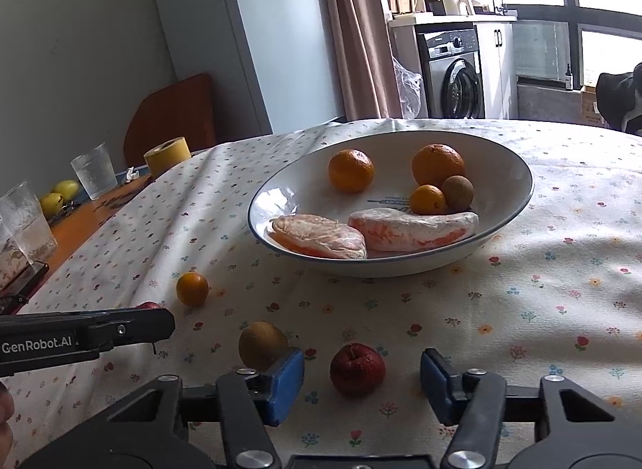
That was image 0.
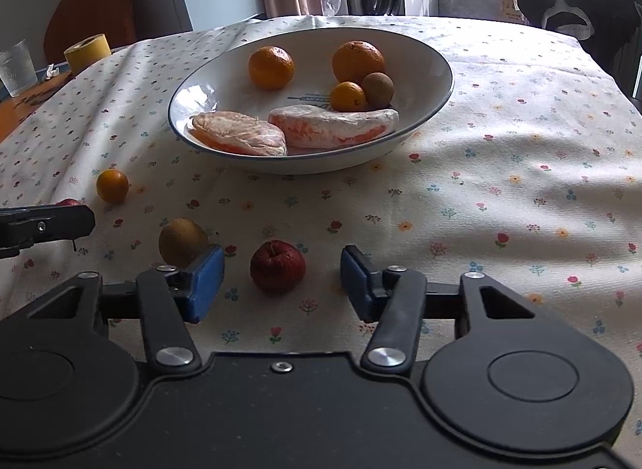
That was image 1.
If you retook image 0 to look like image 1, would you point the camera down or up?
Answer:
down
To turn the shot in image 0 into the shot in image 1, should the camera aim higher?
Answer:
no
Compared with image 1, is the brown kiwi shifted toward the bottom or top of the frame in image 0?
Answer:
bottom
